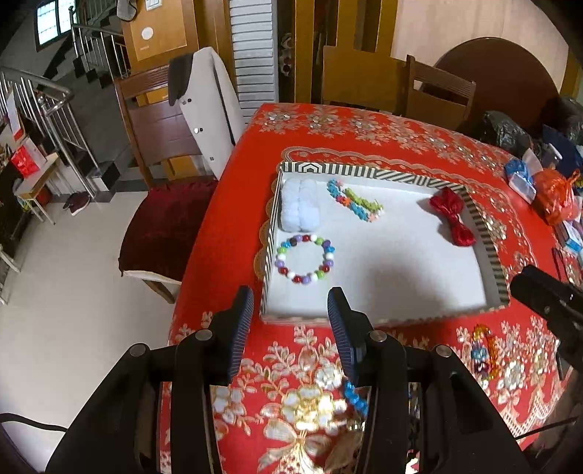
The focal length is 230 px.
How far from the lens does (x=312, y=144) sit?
0.419 m

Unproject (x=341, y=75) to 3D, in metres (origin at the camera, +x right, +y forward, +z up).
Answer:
(0.216, 0.780, 0.691)

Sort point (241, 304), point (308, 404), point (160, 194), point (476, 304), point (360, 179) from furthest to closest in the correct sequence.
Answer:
point (160, 194) > point (360, 179) > point (476, 304) > point (308, 404) > point (241, 304)

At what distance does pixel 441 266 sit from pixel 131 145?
3.351 ft

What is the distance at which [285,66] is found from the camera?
0.922 m

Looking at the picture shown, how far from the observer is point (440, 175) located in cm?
38.6

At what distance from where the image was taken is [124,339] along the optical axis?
844 millimetres

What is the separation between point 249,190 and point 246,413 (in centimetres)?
30.1

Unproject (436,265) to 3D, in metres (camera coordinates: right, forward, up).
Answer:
(0.200, 0.265, -0.038)

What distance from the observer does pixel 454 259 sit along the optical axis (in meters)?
0.270

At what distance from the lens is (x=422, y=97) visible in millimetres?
713

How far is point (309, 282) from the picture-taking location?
0.822 ft

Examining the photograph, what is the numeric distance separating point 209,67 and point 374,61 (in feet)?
2.143

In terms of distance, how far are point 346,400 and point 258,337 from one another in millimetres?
113

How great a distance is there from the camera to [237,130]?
76.2 centimetres

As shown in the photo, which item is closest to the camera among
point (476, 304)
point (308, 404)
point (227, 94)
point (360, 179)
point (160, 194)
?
point (308, 404)

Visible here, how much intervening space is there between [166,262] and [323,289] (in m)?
0.558

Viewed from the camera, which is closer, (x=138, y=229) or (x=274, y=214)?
(x=274, y=214)

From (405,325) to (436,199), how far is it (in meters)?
0.209

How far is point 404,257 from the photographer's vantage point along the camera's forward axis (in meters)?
0.273

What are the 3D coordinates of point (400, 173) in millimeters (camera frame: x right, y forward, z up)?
(171, 319, 99)

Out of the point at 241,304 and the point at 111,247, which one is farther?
the point at 111,247
